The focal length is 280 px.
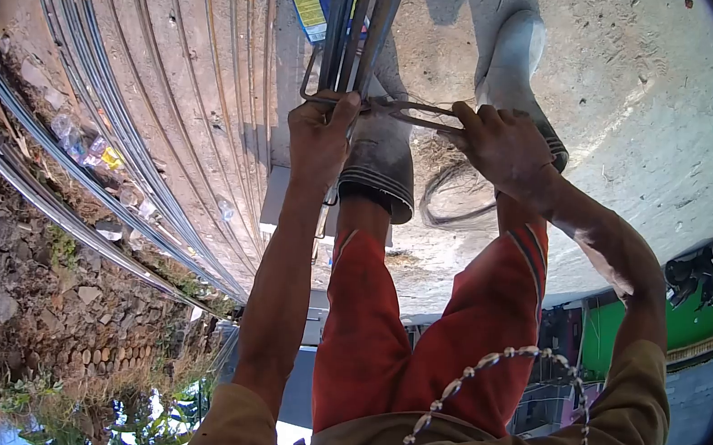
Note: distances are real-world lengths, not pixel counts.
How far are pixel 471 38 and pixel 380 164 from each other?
0.31 m

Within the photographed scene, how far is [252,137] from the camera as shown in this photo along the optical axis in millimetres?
711

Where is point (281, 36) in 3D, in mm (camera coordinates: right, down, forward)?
(-140, -362, 439)

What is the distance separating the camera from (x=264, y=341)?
10.45 inches

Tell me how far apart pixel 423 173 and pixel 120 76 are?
99.9cm

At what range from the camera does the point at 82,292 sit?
1373 mm

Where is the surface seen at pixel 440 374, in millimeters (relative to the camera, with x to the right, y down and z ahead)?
(123, 217, 345)

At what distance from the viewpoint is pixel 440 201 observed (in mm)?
1067

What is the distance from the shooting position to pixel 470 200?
104.4 cm

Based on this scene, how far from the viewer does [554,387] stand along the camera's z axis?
5184 millimetres

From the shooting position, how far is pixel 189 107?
59.7 cm

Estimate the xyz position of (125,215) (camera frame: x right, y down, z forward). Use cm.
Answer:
(-133.4, -4.1, 120.7)

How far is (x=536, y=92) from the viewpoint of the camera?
19.91 inches

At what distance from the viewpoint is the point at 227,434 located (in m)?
0.15
